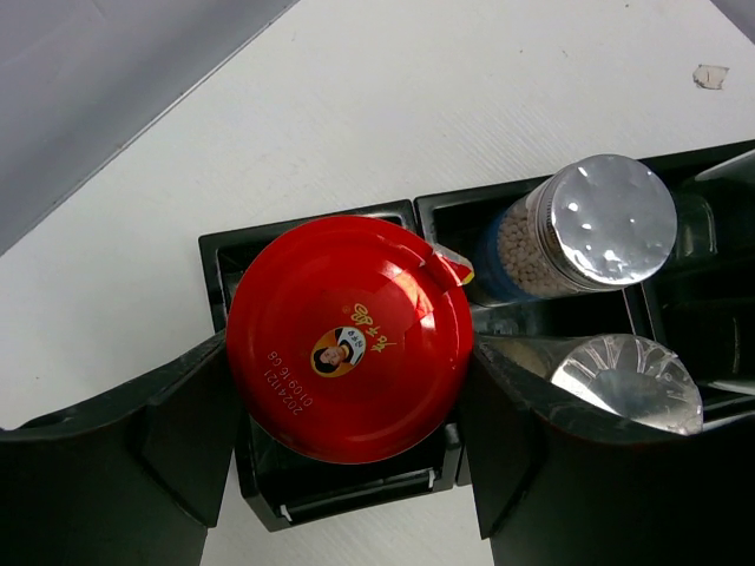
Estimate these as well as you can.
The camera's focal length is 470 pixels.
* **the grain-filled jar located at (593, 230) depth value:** 19 centimetres.
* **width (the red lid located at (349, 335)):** 6 centimetres.
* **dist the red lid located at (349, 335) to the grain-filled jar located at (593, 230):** 13 centimetres.
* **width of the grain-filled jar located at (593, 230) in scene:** 5 centimetres.
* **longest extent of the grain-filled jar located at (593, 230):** 10 centimetres.
